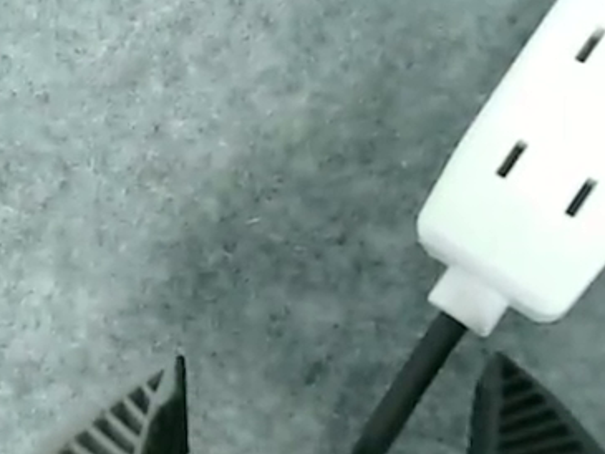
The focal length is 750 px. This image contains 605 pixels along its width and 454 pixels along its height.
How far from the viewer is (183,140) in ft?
0.531

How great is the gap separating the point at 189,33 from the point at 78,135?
1.35 inches

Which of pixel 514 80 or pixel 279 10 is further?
pixel 279 10

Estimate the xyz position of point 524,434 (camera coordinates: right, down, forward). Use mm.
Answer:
(28, 26, 95)

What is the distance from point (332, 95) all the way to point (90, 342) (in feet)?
0.247

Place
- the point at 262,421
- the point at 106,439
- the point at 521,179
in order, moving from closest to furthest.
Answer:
the point at 106,439, the point at 521,179, the point at 262,421

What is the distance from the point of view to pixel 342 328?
14.8cm

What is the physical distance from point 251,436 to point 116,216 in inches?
2.22

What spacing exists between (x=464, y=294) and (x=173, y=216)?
0.217ft

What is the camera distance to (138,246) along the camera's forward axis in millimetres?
162

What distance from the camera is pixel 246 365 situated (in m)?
0.153

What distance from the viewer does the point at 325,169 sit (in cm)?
15.3

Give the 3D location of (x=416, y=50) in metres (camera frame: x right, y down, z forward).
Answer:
(0.022, -0.035, 0.150)

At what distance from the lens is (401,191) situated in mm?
148

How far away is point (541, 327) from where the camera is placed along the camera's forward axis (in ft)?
0.453

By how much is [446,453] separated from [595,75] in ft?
0.234

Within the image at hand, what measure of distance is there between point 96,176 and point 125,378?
0.046 m

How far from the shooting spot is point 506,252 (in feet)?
0.402

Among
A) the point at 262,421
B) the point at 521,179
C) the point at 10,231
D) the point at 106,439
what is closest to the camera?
the point at 106,439

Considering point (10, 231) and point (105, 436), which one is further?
point (10, 231)

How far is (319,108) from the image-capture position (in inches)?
6.08

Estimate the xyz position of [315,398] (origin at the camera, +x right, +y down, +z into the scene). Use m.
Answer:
(0.003, 0.034, 0.148)

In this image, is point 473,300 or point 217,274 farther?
point 217,274
